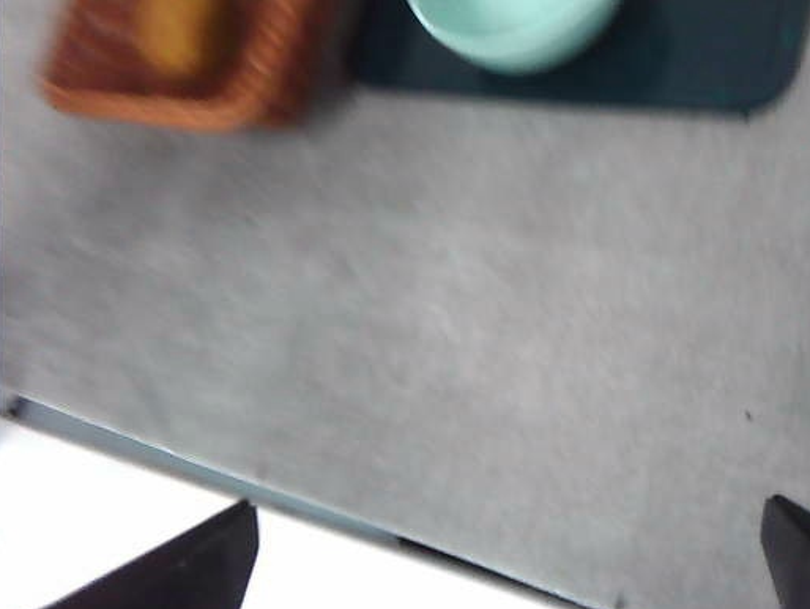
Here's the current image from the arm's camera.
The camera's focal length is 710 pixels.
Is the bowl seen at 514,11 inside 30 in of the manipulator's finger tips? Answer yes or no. yes
